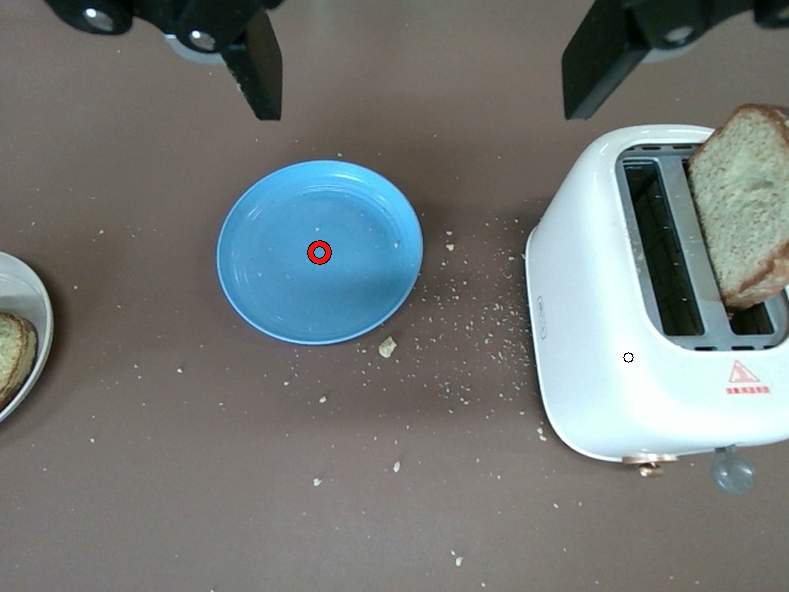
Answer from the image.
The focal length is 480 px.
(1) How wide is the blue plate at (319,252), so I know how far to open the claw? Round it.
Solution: 0.20 metres
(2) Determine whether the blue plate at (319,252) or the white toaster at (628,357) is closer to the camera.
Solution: the white toaster
